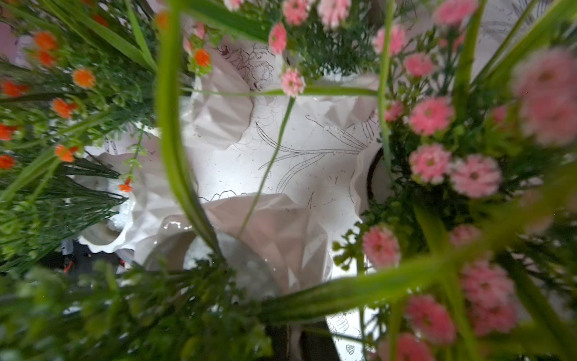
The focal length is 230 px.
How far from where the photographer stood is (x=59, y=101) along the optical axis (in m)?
0.116

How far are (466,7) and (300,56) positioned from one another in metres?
0.059

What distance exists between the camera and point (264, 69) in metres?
0.250

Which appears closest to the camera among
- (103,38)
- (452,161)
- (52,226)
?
(452,161)

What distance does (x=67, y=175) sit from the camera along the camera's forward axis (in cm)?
18.3

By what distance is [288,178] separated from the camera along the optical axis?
0.792 feet

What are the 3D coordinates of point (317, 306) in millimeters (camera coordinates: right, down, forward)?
(10, 39, 78)

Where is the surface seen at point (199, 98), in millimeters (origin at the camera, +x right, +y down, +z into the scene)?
(-70, -60, 186)

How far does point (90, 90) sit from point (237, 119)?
4.63 inches

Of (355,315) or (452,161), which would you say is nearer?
(452,161)

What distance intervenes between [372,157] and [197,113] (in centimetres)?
14.0

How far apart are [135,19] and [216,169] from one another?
16.8 cm

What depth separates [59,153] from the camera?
12.2cm

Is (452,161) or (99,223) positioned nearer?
(452,161)

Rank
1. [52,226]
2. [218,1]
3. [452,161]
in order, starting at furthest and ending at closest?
[52,226], [218,1], [452,161]

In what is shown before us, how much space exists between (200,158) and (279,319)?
23.0 centimetres

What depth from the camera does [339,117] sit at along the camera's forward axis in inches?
7.11

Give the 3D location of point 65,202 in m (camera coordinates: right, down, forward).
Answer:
(-0.157, 0.014, 0.169)

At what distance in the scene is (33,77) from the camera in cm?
12.8

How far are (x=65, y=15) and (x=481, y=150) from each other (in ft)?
0.594

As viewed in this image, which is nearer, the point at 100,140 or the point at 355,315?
the point at 100,140

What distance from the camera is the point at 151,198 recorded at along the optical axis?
217 mm

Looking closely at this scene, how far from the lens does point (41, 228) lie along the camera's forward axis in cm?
15.0
